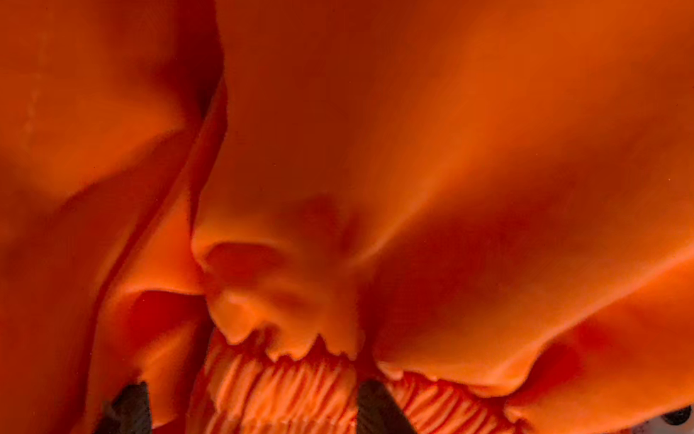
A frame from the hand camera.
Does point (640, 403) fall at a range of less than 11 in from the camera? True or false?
True
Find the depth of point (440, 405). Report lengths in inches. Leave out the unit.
4.4
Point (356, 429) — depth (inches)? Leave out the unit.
4.4
